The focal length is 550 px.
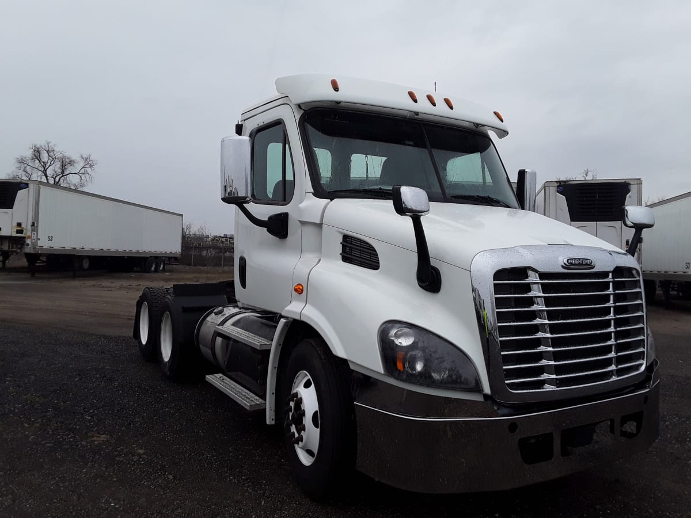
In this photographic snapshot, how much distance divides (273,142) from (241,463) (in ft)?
8.29

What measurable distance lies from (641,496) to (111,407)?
4574mm

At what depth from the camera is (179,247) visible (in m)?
33.5

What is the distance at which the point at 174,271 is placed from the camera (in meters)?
31.9

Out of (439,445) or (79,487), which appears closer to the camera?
(439,445)

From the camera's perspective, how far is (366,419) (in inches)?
117

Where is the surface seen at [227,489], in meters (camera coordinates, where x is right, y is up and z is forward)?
(-0.78, -1.53, 3.62)

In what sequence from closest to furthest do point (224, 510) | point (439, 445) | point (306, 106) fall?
point (439, 445)
point (224, 510)
point (306, 106)

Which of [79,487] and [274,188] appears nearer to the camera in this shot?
[79,487]

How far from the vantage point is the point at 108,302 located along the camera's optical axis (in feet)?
48.7

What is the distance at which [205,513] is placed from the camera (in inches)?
130

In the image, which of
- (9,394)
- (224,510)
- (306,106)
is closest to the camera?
(224,510)

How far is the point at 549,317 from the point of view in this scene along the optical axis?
2.86 m

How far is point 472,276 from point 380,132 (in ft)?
5.85

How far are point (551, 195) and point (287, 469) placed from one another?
12722 millimetres

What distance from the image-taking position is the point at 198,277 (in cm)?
2612

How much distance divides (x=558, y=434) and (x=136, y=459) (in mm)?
3039

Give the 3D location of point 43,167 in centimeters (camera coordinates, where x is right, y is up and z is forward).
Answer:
(-3327, 1005, 6028)

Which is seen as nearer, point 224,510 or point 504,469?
point 504,469

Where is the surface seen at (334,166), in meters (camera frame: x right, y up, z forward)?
(-0.08, 0.68, 4.02)

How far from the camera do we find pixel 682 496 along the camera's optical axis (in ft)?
11.7

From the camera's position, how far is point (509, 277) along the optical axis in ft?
9.27

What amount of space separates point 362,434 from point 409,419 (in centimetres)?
37
